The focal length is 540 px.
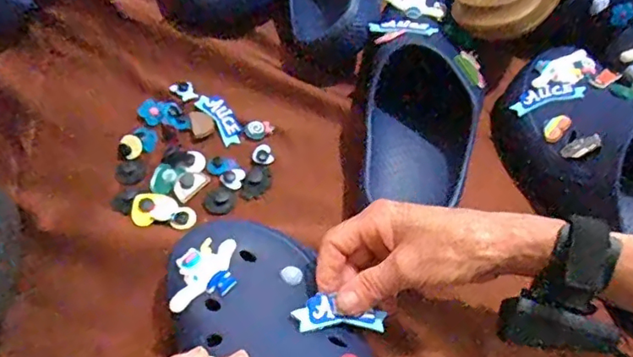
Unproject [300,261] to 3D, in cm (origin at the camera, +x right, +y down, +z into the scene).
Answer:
(-1.1, 6.0, 38.8)

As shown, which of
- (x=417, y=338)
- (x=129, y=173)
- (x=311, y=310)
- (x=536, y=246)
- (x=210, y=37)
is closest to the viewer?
(x=536, y=246)

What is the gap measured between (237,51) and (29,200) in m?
0.24

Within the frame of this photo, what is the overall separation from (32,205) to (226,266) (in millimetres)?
199

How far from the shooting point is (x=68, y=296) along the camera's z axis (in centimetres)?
42.3

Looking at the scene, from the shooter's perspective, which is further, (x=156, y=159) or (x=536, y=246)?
(x=156, y=159)

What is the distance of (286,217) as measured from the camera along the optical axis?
47.0 centimetres

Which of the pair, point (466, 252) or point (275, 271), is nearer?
point (466, 252)

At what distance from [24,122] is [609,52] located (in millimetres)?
572

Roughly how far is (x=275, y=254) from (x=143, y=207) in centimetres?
13.9

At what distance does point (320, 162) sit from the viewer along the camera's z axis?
19.44 inches

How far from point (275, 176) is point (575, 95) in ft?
0.91

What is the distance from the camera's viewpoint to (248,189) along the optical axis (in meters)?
0.48

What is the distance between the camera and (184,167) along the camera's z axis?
49.2cm

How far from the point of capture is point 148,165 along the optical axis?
19.38 inches

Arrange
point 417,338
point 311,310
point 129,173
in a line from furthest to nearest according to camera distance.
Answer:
point 129,173 > point 417,338 > point 311,310

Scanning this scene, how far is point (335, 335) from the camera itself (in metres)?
0.35

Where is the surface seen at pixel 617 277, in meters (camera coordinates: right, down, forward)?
(0.177, 0.058, 0.299)

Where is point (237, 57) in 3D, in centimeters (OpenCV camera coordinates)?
(-7.8, -12.1, 56.8)

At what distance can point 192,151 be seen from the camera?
500mm

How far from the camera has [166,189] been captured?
1.557ft

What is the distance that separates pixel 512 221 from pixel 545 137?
0.17m

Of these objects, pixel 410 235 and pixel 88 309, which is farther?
pixel 88 309
